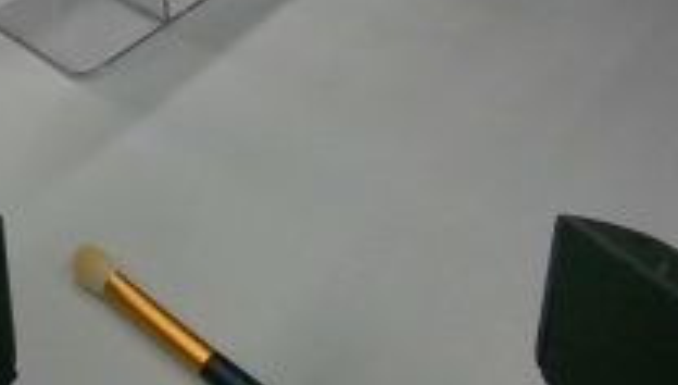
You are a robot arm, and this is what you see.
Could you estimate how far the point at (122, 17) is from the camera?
approximately 23.7 cm
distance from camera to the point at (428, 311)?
approximately 19.3 cm
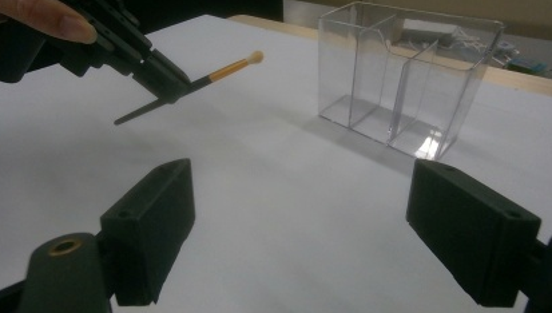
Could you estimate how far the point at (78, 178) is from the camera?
approximately 27.1 cm
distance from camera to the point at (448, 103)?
approximately 20.8 cm
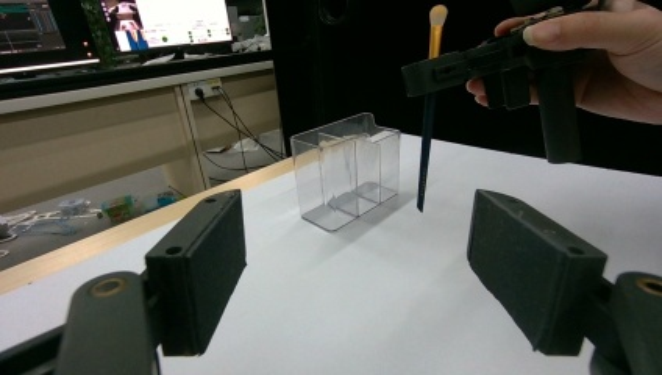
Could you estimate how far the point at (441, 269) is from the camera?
approximately 31.1 cm
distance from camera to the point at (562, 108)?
approximately 25.6 cm
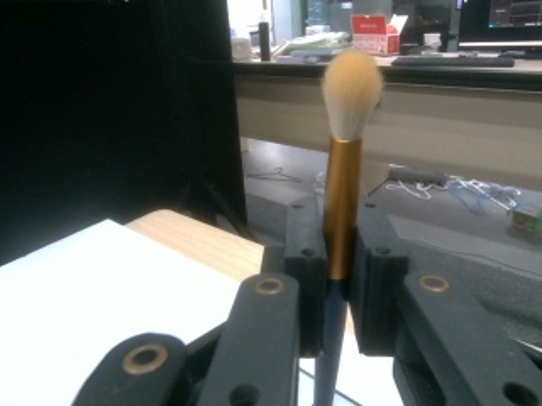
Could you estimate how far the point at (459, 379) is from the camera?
approximately 4.8 cm
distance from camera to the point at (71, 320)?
approximately 40.2 cm
